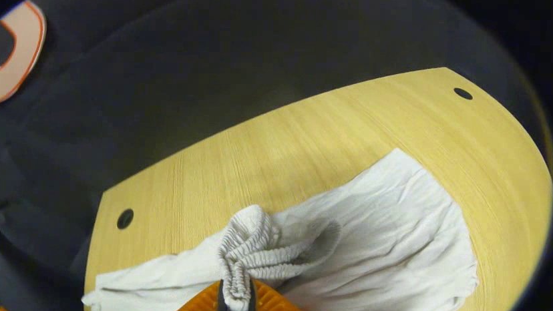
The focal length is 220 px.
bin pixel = not in frame
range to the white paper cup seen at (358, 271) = no white paper cup in this image
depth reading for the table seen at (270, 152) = 36.4 centimeters
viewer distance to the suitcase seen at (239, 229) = no suitcase in view
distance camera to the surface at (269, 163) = 34.5 centimeters
